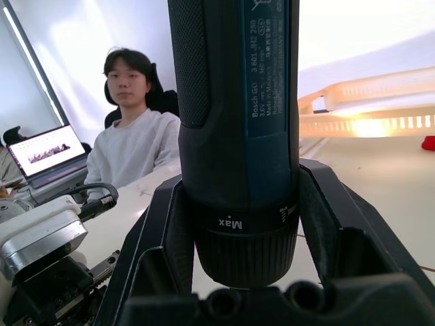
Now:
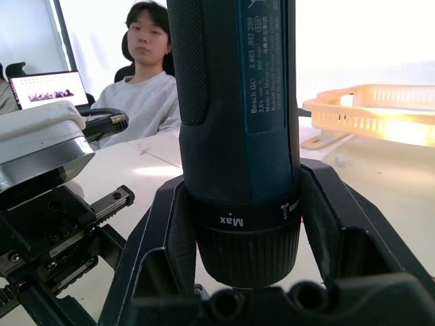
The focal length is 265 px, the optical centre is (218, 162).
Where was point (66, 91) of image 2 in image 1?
[62, 146]
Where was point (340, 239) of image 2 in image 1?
on the gripper
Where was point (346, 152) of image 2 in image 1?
[327, 153]
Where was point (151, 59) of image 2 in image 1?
[134, 100]
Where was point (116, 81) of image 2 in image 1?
[106, 126]
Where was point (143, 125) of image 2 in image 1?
[139, 163]
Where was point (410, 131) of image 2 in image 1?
[371, 128]
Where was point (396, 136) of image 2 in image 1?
[362, 134]
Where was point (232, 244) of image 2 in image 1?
on the gripper
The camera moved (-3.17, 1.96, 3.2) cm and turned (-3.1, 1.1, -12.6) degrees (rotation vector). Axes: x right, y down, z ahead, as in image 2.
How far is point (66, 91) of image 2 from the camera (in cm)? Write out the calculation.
Match in image 1: (62, 146)
Lens distortion: small
Without the rotation = (62, 146) rotated by (3.1, -1.1, 12.6) degrees = (63, 96)
Disparity in y = 96 - 91 = 5 px, too small to triangulate
Depth ≈ 133.3 cm
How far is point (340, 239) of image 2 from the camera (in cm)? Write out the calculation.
Match in image 1: it moves with the camera, so can't triangulate
Depth ≈ 6.0 cm
